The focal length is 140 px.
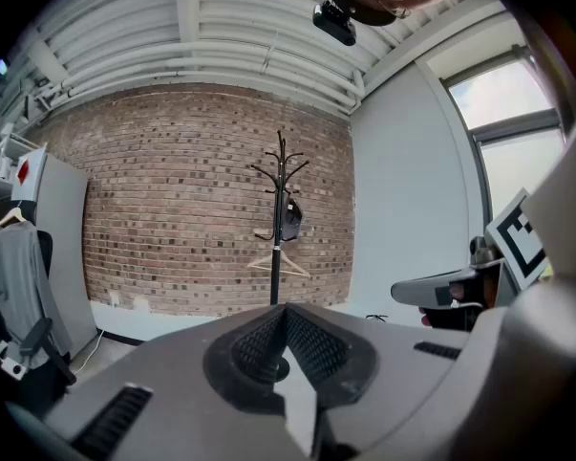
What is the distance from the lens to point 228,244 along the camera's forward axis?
3.556ft

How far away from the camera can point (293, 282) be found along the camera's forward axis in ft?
4.18

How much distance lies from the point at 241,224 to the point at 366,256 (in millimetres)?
1256

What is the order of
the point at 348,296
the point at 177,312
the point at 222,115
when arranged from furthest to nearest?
the point at 348,296 → the point at 222,115 → the point at 177,312

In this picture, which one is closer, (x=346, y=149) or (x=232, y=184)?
(x=232, y=184)

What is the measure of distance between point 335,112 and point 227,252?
2054mm

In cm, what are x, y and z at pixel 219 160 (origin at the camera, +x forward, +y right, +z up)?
(105.3, -56.4, 58.1)

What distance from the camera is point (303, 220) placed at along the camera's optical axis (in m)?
1.31

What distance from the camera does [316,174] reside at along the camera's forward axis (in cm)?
137.0

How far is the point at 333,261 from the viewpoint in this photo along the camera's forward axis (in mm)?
1431

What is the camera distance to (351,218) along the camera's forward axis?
1518mm

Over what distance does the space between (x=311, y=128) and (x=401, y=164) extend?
97.4cm

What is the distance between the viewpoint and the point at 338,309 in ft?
4.38

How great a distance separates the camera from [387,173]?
3.913 ft

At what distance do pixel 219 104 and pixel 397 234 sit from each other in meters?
2.03

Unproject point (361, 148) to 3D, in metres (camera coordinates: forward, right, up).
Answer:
(1.450, 0.857, 0.954)

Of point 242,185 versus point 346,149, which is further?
point 346,149

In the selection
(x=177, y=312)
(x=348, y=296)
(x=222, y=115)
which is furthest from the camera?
(x=348, y=296)

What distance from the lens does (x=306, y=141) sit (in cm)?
133.6

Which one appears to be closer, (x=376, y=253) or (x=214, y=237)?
(x=214, y=237)

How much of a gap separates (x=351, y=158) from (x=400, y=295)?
1.81 meters

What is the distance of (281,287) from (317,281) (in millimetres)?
376

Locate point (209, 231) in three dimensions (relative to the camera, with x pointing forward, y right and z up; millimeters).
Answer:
(1033, -606, -10)
